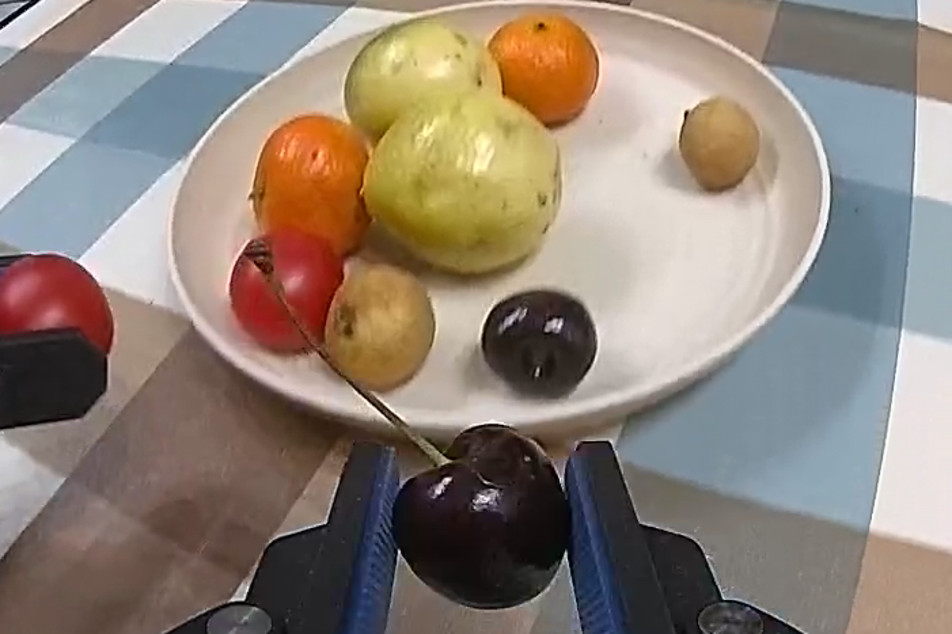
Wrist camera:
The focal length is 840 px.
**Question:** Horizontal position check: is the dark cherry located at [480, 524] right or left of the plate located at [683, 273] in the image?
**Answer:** left

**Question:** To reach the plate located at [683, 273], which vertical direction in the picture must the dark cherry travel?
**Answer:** up

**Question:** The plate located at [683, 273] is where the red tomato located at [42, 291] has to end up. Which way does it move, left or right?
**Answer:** right

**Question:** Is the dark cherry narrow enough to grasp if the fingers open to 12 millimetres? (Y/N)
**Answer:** N

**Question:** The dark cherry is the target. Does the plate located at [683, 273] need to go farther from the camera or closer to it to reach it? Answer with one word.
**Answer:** closer

